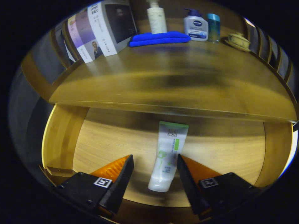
depth reading for the countertop near <174, 77> (inches):
3.9
depth reading for the point at <108, 98> (inches):
3.9
depth reading for the point at <237, 150> (inches):
5.5
depth reading for the point at <189, 183> (inches):
2.6
depth reading for the point at <150, 99> (inches):
3.5
